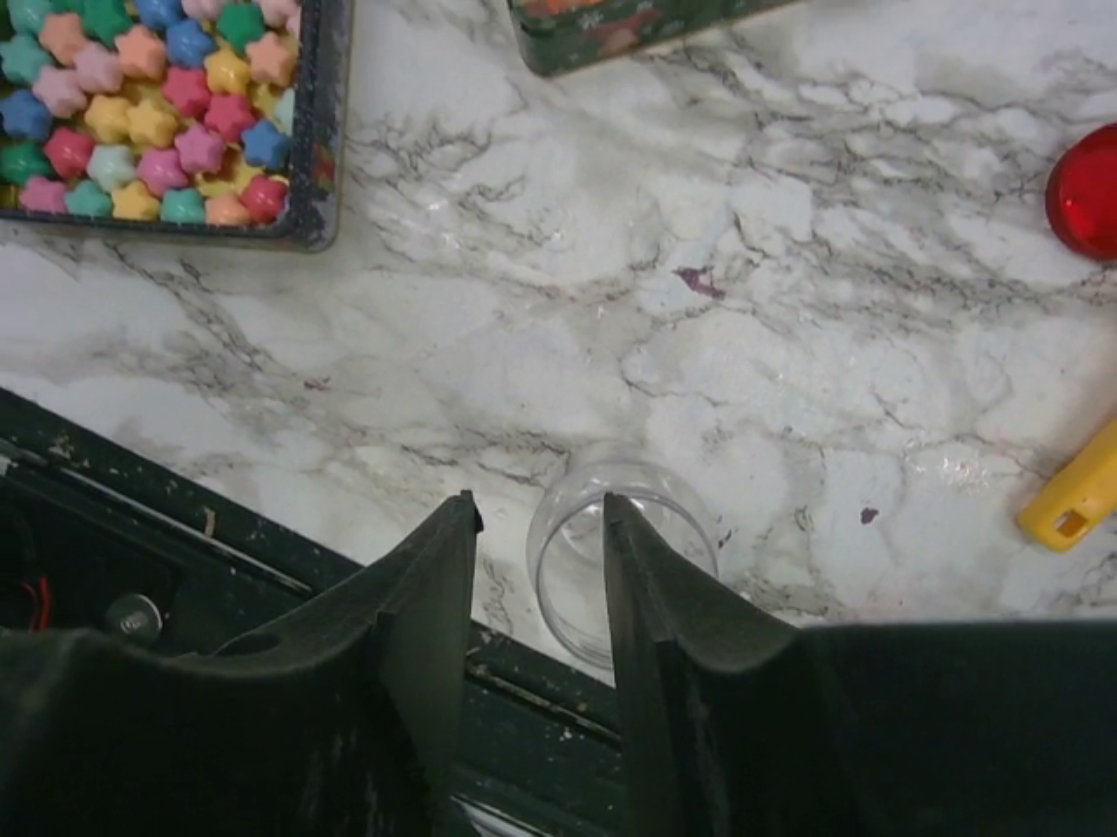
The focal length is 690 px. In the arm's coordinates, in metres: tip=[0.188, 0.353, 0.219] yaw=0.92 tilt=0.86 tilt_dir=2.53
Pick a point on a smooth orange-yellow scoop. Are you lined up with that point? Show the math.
Smooth orange-yellow scoop: at (1075, 501)
Going straight down, the gripper lands at: (574, 455)
Offset right in the image ≈ 0.236 m
Offset up in the image ≈ -0.024 m
Image right, in the arm's axes = (cos(yaw), sin(yaw)) = (cos(0.92), sin(0.92)) = (0.606, 0.796)
Image up, in the arm's axes = (-sin(yaw), cos(yaw)) = (-0.796, 0.606)
Move = offset right × image right + offset up × image up = 0.236 × (0.606, 0.796) + (-0.024) × (-0.796, 0.606) = (0.162, 0.173) m
Goal = tip + move = (0.188, 0.353) + (0.162, 0.173) = (0.350, 0.526) m
Length of the move = √(0.162² + 0.173²) = 0.237 m
Lined up (within 0.02 m)? 0.237 ≥ 0.02, so no
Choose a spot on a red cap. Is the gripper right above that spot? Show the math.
Red cap: at (1084, 178)
Going straight down, the gripper lands at: (574, 455)
Offset right in the image ≈ 0.250 m
Offset up in the image ≈ 0.132 m
Image right, in the arm's axes = (cos(yaw), sin(yaw)) = (cos(0.92), sin(0.92)) = (0.606, 0.796)
Image up, in the arm's axes = (-sin(yaw), cos(yaw)) = (-0.796, 0.606)
Move = offset right × image right + offset up × image up = 0.250 × (0.606, 0.796) + 0.132 × (-0.796, 0.606) = (0.046, 0.279) m
Goal = tip + move = (0.188, 0.353) + (0.046, 0.279) = (0.234, 0.632) m
Length of the move = √(0.046² + 0.279²) = 0.283 m
Lined up (within 0.02 m)? 0.283 ≥ 0.02, so no
